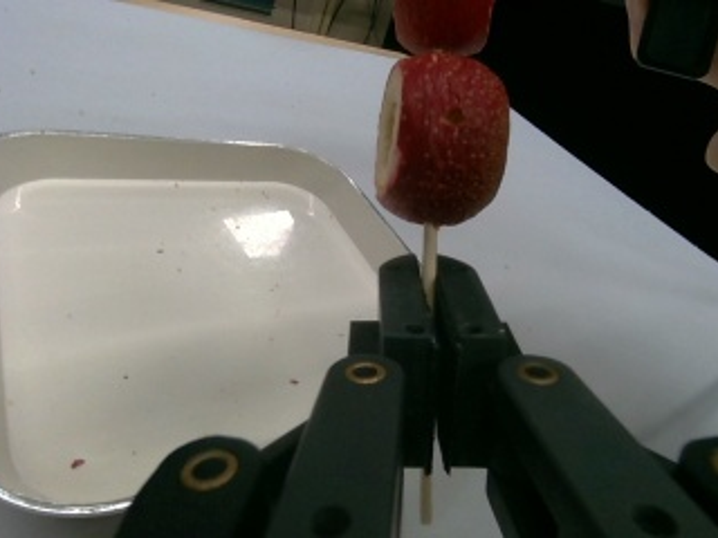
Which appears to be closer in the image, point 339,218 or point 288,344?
point 288,344

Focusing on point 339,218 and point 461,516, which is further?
point 339,218

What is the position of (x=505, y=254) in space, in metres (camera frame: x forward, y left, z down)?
(0.277, -0.084, -0.008)

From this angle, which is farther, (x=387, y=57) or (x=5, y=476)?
(x=387, y=57)

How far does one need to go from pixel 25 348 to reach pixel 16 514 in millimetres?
45

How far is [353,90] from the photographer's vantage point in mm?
398

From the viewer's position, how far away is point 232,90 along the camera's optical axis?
318mm

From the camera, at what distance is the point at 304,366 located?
0.539 ft

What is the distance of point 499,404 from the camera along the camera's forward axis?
68 millimetres

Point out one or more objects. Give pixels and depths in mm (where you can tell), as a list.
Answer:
- red hawthorn fruit (445, 137): 78 mm
- thin wooden skewer (429, 256)

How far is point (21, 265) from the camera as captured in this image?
0.157 metres

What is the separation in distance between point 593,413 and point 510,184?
0.325 m

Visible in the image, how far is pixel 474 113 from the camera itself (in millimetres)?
78

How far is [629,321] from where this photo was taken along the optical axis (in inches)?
10.54

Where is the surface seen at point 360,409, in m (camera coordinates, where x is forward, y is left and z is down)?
(0.062, 0.000, 0.018)

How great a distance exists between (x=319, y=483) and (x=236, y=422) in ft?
0.319

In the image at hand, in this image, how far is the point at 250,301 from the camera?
0.178 meters

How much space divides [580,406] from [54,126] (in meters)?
0.246
